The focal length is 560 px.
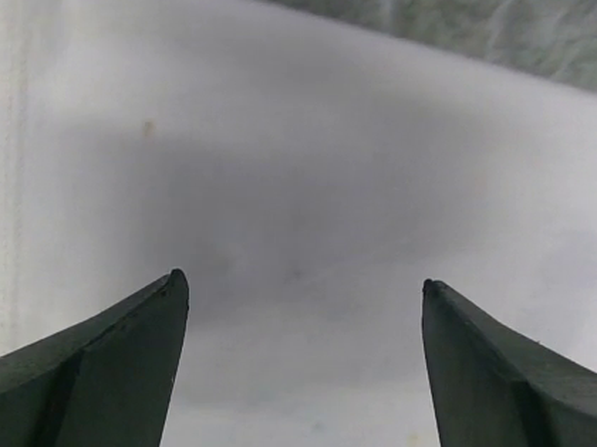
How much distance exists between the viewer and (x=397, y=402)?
8.19 inches

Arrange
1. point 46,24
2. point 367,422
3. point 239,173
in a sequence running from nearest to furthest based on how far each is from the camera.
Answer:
point 46,24 < point 239,173 < point 367,422

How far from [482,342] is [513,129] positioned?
99 mm

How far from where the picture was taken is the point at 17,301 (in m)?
0.17

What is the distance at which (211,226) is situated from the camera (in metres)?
0.17

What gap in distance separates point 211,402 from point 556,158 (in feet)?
0.47

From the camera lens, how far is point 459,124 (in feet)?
0.55

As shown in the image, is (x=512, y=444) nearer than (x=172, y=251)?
Yes

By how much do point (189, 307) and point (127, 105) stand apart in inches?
2.54

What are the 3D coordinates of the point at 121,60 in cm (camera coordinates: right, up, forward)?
(-4.5, 4.2, 14.4)

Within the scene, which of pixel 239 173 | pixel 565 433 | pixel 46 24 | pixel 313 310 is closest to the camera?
pixel 565 433

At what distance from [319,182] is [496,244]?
0.07 metres

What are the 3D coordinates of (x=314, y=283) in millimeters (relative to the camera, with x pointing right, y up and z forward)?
(5, -19, 181)

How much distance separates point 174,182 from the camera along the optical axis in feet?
0.52

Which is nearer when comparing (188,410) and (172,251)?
(172,251)

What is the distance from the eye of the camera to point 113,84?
0.15 meters

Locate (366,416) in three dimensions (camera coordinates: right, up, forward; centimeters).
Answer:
(2.6, -7.3, 20.8)

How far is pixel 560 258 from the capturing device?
19.6 cm

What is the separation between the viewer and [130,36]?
0.14m

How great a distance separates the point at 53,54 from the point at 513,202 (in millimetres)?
144

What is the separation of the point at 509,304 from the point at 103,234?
14.1 centimetres

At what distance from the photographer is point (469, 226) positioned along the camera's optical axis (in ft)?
0.60

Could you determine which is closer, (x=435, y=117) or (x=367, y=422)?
(x=435, y=117)
